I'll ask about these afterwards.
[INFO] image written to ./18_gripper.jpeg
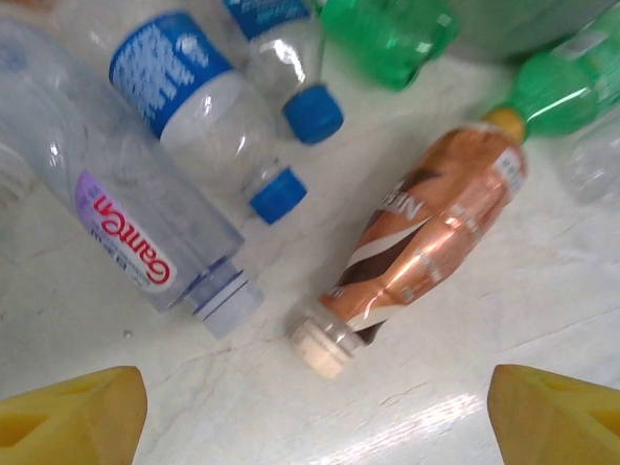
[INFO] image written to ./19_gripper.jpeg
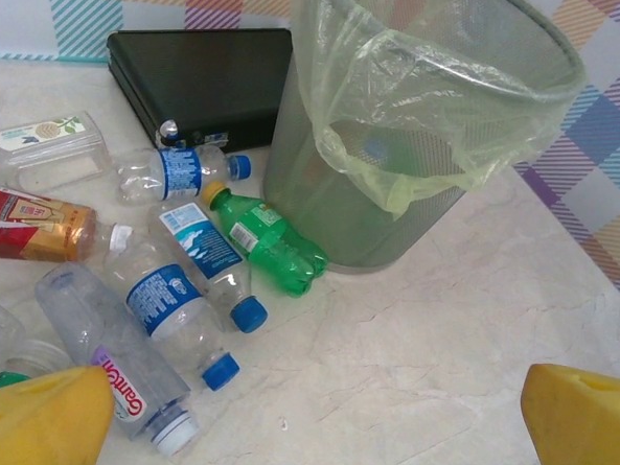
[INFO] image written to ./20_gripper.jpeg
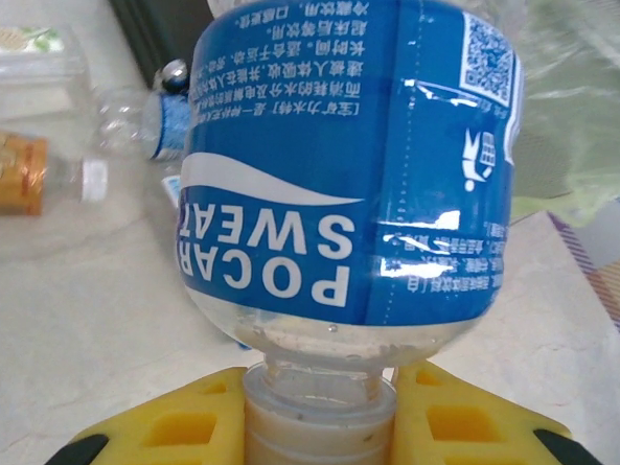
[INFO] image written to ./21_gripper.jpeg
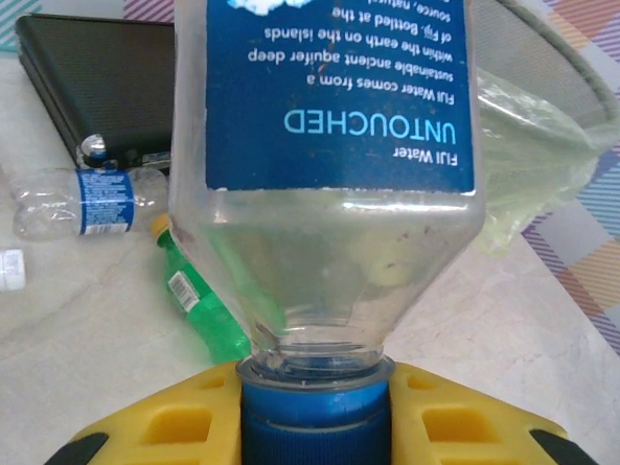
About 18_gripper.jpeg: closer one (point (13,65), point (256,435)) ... point (13,65)
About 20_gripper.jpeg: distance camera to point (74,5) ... 42.7 centimeters
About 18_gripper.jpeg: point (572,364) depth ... 27.5 centimeters
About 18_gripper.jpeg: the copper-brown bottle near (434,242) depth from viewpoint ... 21.0 centimeters
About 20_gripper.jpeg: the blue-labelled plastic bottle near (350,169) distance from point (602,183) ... 26.4 centimeters
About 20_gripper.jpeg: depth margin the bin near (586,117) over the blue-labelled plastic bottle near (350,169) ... 15.1 centimeters
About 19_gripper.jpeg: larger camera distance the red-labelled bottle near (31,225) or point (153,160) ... point (153,160)
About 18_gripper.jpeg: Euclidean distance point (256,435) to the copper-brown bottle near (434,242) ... 14.1 centimeters
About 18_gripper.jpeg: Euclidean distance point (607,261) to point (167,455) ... 32.2 centimeters
